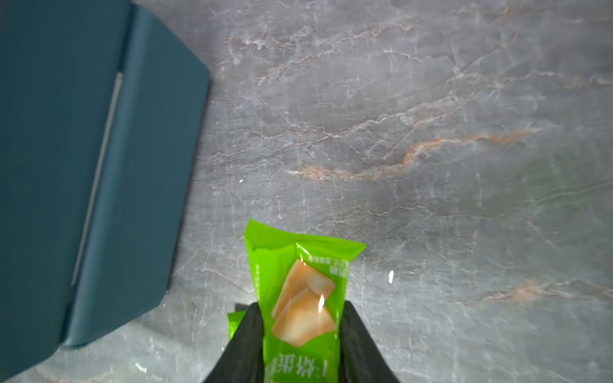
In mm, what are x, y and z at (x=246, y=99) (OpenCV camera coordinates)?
(-50, -79, 197)

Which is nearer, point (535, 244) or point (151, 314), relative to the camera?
point (535, 244)

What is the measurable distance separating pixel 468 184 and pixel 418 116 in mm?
59

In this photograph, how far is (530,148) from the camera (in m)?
0.149

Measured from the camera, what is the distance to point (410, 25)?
0.171 meters

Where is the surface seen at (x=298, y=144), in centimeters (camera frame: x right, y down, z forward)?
(-0.2, -3.7, 18.4)

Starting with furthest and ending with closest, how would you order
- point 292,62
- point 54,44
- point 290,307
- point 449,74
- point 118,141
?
point 292,62 → point 449,74 → point 118,141 → point 54,44 → point 290,307

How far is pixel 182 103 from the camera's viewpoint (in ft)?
0.589

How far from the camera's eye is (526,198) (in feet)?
0.487

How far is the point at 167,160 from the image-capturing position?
0.175 m

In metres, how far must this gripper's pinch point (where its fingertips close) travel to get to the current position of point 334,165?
0.111

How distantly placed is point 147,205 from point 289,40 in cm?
17.6

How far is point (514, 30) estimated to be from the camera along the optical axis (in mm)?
155

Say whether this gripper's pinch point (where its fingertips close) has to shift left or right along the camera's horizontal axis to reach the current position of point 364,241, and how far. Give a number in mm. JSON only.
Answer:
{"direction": "right", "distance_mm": 49}

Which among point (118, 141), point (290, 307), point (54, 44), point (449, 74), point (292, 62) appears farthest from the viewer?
point (292, 62)

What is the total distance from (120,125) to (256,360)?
152mm

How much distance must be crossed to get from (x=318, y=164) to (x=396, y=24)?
0.122m

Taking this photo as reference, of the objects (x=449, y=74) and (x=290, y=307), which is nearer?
(x=290, y=307)

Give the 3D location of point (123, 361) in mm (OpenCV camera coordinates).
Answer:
(-172, 155, 208)

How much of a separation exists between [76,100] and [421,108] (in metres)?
0.221

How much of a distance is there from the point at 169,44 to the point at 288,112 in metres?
0.099

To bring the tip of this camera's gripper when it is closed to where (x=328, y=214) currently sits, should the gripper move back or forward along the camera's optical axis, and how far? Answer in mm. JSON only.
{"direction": "forward", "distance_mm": 80}

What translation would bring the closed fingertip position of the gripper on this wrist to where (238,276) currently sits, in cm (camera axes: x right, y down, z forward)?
(-5.6, 2.0, 9.3)

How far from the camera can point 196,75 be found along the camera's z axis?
7.40 inches

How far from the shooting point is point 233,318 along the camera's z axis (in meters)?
0.177

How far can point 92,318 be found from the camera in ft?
0.448

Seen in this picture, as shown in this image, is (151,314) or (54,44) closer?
(54,44)
